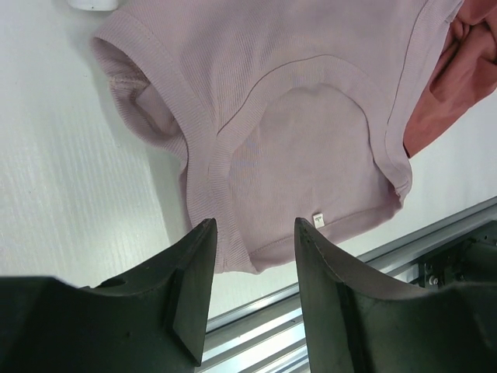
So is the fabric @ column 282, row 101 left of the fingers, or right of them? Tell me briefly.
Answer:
right
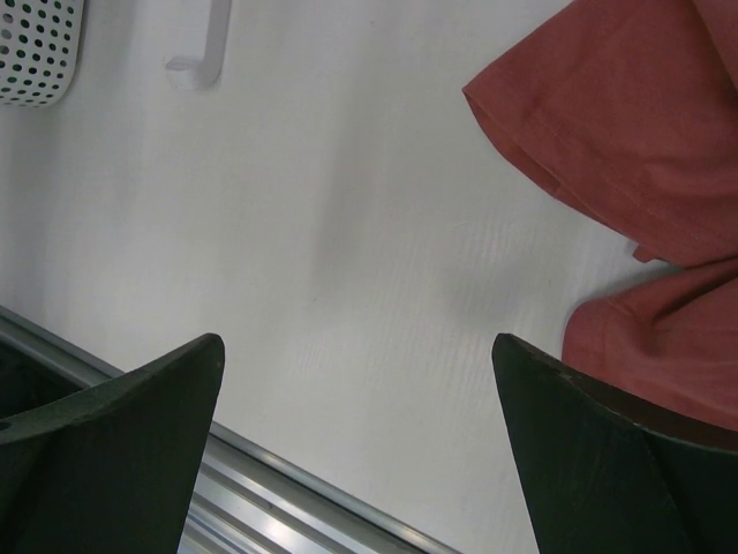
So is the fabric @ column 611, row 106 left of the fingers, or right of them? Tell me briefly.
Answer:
right
